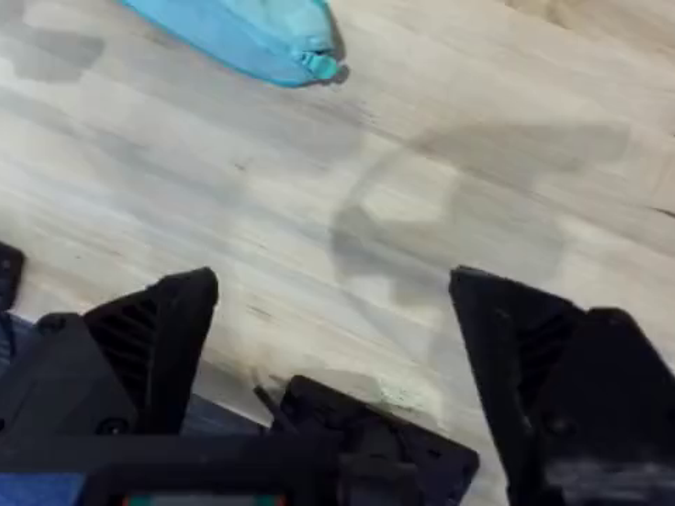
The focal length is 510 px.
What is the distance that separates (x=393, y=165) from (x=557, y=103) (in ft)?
0.478

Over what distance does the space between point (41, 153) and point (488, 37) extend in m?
0.428

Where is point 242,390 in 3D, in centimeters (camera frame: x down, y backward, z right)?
(14.0, -52.4, -9.7)

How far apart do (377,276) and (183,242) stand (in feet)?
0.625

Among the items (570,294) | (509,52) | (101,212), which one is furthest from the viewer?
(101,212)

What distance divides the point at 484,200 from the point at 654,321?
0.611ft

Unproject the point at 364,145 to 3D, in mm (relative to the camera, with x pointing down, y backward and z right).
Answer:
(-96, -459, 24)

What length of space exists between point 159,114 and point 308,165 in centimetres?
14.7

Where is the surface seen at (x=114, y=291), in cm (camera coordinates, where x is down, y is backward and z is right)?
(3.9, -51.8, -22.5)

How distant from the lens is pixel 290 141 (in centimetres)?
46.5

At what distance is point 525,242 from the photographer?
0.460 metres

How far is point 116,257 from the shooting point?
51.0cm

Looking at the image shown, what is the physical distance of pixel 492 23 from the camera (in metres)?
0.425

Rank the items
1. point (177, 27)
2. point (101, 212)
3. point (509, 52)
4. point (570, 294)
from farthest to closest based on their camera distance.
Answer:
point (101, 212), point (570, 294), point (509, 52), point (177, 27)

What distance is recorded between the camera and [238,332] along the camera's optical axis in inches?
20.14

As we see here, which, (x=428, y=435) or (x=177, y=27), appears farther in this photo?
(x=428, y=435)

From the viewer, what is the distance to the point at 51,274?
52.2cm

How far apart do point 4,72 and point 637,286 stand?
0.615 metres

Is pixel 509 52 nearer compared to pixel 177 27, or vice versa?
pixel 177 27

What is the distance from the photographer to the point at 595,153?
17.23 inches

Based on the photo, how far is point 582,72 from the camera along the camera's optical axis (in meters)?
0.425

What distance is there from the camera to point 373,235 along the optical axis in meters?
0.475
